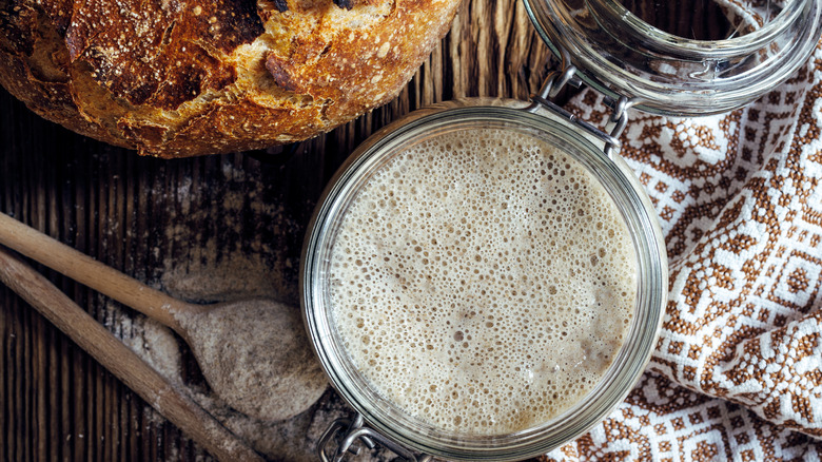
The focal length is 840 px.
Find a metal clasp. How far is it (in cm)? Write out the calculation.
Position in the image: (575, 81)
Edges: (545, 80), (622, 131)
Size in pixels = √((622 − 545)² + (131 − 80)²) = 92 px
True size ≈ 2.5 cm
Distance = focal length × true size ÷ size in pixels = 840 × 2.5 ÷ 92 = 22.8 cm
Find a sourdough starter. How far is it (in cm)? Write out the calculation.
Position in the image: (482, 282)
Edges: (332, 267), (635, 294)
Size in pixels = √((635 − 332)² + (294 − 267)²) = 304 px
True size ≈ 8.6 cm
Distance = focal length × true size ÷ size in pixels = 840 × 8.6 ÷ 304 = 23.8 cm
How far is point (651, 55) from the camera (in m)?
0.217
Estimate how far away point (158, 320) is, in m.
0.274
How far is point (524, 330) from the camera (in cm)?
23.7
